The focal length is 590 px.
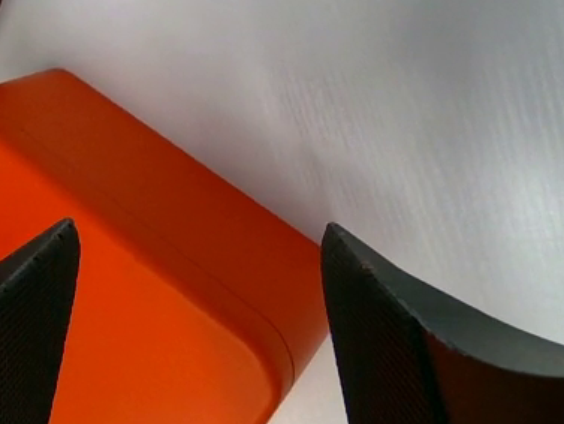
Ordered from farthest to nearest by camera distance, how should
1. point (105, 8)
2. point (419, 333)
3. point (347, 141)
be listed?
point (105, 8) → point (347, 141) → point (419, 333)

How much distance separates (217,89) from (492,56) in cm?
10.2

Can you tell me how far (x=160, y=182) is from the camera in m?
0.230

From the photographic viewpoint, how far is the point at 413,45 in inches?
7.61

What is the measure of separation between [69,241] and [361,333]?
2.65 inches

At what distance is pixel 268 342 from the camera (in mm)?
198

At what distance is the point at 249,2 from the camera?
0.211 meters

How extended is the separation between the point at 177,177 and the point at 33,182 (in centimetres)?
5.7

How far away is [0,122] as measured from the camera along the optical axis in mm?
217

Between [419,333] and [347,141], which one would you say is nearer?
[419,333]

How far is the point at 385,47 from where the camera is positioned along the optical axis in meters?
0.197

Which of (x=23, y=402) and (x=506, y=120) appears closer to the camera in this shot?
(x=23, y=402)

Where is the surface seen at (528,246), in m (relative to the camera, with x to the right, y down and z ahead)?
(0.080, 0.011, 0.205)

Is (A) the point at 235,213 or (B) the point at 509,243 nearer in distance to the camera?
(B) the point at 509,243

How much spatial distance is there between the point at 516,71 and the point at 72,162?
6.17 inches

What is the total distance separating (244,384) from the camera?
199 millimetres

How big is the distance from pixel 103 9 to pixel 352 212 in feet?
0.446

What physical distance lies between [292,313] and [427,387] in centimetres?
13.2

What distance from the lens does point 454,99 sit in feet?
0.640

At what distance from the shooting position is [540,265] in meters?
0.206

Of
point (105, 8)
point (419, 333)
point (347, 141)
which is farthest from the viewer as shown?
point (105, 8)

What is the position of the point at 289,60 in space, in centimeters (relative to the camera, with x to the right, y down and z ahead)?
(0.3, -5.6, 21.4)

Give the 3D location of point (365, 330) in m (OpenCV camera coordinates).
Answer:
(0.014, 0.021, 0.108)
